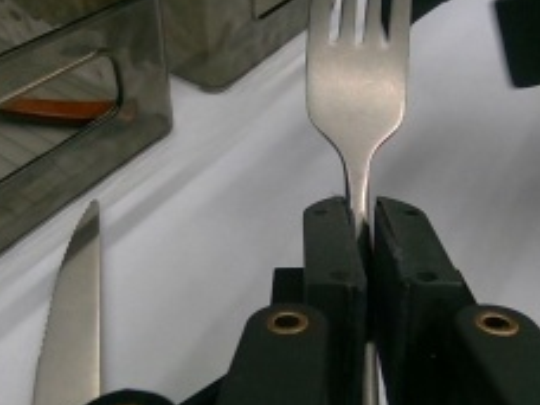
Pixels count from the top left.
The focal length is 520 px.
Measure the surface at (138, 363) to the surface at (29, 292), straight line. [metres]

Around 0.054 metres.

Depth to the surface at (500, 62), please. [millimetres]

338 millimetres from the camera.

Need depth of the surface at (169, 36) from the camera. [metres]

Roughly 0.289 metres.

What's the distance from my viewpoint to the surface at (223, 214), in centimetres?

I'd estimate 23.4 centimetres.

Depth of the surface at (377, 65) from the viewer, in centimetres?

It's roughly 13.1 centimetres from the lens.

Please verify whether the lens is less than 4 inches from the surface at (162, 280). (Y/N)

N.

